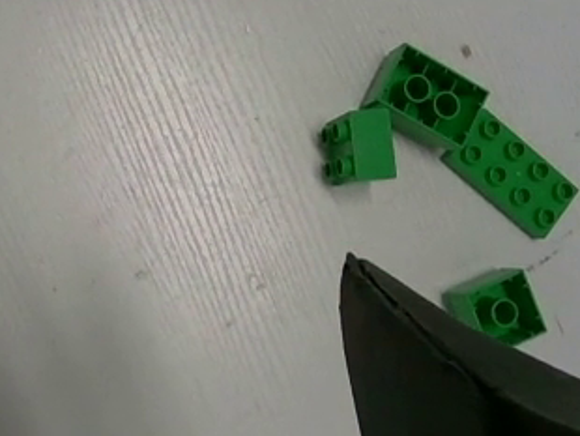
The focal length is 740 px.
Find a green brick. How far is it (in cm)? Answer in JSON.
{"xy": [496, 163], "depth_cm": 35.6}
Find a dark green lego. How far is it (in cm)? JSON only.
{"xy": [435, 101], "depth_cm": 34.1}
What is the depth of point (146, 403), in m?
0.336
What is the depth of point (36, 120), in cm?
33.9
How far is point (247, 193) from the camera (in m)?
0.349
